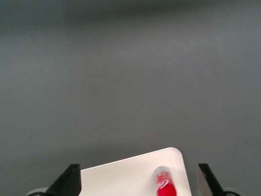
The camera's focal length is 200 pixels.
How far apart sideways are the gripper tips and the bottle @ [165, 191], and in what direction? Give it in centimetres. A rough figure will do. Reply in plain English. The arm's lateral step to align the jaws with the bottle @ [165, 191] is 5 centimetres right.
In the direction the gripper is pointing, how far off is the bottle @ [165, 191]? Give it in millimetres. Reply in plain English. In the gripper's forward direction, the gap from the tips to the bottle @ [165, 191] measures 299 millimetres.
